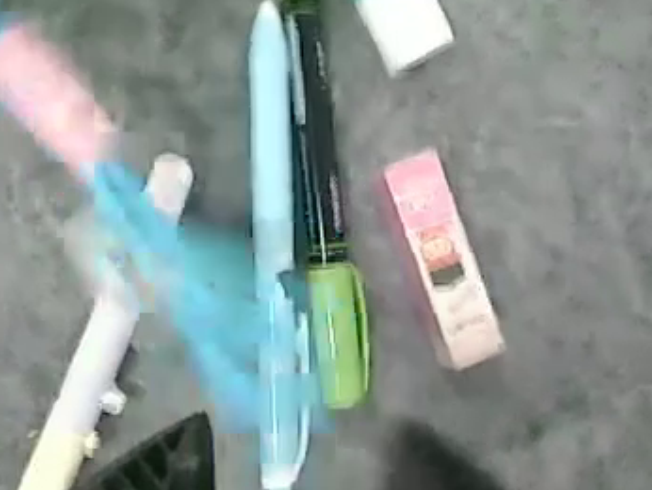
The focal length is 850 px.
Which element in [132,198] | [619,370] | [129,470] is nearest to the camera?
[129,470]

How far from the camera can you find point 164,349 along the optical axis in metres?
0.23

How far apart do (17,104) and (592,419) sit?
188 mm

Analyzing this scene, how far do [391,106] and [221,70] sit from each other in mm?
50

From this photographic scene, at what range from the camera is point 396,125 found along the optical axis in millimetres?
250

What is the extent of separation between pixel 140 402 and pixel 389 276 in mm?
80

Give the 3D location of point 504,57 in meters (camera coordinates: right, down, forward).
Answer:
(0.052, -0.055, 0.258)

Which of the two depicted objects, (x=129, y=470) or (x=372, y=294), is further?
(x=372, y=294)

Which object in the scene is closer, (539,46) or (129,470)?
(129,470)

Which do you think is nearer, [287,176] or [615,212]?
[287,176]

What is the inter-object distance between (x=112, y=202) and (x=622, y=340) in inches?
6.16

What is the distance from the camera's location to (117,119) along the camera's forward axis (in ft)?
0.77

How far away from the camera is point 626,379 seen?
26.0cm

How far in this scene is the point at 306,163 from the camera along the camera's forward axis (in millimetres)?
236

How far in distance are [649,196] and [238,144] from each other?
0.13 meters

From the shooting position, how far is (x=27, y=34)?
0.752 ft

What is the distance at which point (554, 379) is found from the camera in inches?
10.07

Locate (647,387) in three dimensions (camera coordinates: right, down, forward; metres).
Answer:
(0.098, 0.044, 0.261)

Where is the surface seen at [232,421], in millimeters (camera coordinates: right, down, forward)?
(-26, 50, 235)

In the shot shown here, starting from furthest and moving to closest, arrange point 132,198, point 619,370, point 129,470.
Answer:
point 619,370 → point 132,198 → point 129,470

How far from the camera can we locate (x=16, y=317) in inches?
8.85

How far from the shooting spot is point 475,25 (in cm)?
25.6

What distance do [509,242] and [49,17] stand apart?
0.14 metres
